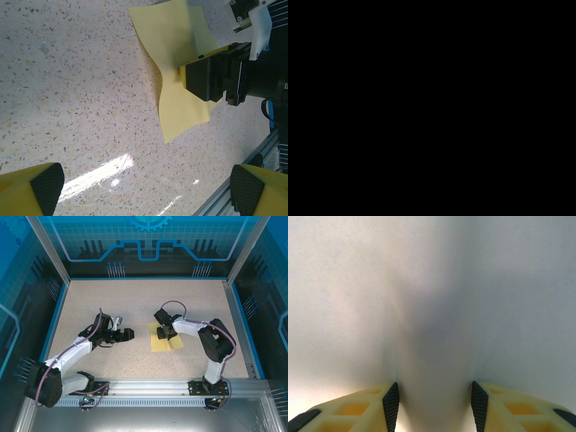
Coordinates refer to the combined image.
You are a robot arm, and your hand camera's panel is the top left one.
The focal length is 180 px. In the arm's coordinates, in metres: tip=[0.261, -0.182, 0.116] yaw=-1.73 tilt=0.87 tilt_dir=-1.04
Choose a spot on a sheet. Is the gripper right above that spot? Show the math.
Sheet: at (180, 117)
Where the gripper would land: (74, 144)
Offset right in the image ≈ 0.166 m
Offset up in the image ≈ 0.026 m
Image right, in the arm's axes = (cos(yaw), sin(yaw)) = (cos(-1.73), sin(-1.73)) = (-0.159, -0.987)
Image up, in the arm's axes = (-sin(yaw), cos(yaw)) = (0.987, -0.159)
Move = offset right × image right + offset up × image up = 0.166 × (-0.159, -0.987) + 0.026 × (0.987, -0.159) = (-0.001, -0.168) m
Target = tip + move = (0.261, -0.182) + (-0.001, -0.168) = (0.260, -0.350) m
Distance to move = √((-0.001)² + (-0.168)²) = 0.168 m
Lined up (within 0.02 m)? 0.168 ≥ 0.02, so no
